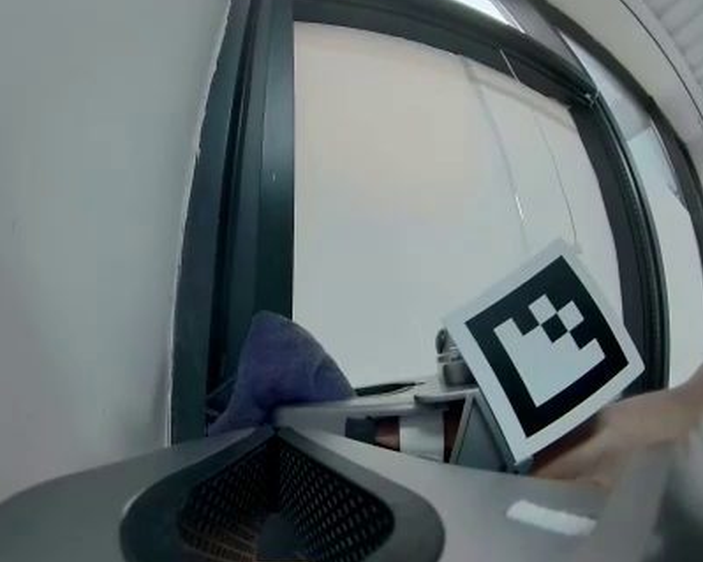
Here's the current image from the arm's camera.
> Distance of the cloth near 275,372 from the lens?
about 5.8 in
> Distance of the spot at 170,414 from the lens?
about 6.5 in
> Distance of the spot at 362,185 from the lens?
about 14.6 in
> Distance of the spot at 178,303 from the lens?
about 7.3 in
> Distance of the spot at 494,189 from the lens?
about 17.9 in
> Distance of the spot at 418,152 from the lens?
about 16.4 in
